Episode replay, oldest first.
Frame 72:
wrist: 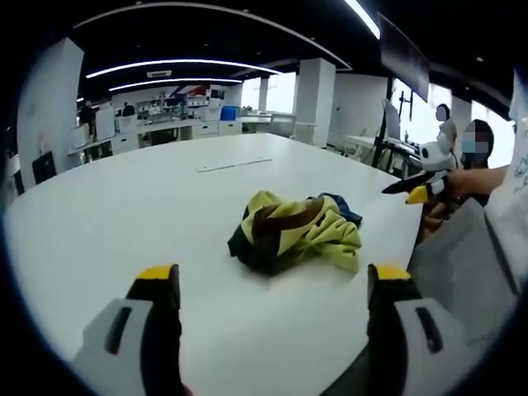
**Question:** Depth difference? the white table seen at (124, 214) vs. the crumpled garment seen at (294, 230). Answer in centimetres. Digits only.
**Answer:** 5.6

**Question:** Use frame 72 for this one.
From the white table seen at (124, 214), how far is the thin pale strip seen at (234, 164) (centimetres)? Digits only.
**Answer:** 40.9

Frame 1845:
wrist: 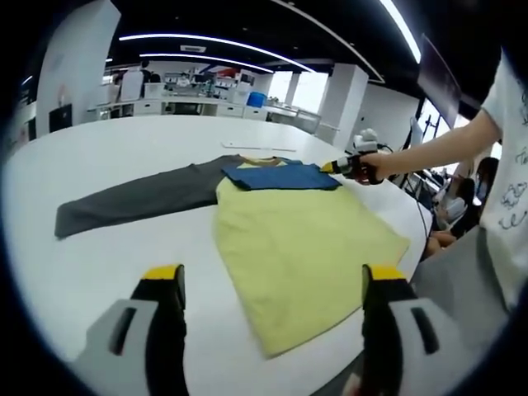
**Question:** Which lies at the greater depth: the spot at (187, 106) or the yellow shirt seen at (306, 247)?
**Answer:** spot at (187, 106)

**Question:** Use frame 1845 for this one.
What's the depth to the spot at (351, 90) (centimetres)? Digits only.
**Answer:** 366.3

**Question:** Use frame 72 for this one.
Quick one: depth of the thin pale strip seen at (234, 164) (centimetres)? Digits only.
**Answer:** 61.0

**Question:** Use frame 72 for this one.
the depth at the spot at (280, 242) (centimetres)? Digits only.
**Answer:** 22.1

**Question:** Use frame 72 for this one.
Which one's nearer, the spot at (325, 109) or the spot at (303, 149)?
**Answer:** spot at (303, 149)

